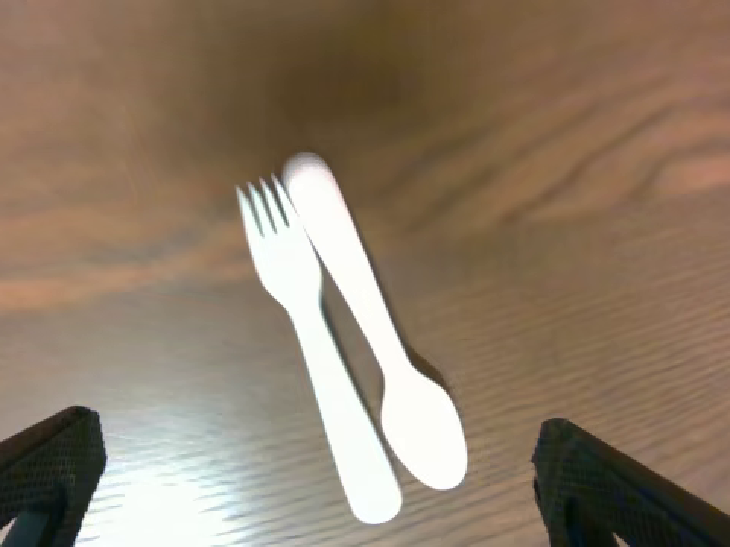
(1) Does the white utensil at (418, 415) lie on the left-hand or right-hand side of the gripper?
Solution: right
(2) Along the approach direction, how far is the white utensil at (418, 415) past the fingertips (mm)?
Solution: 107 mm
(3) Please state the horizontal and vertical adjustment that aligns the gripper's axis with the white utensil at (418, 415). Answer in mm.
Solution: right: 47 mm, down: 83 mm
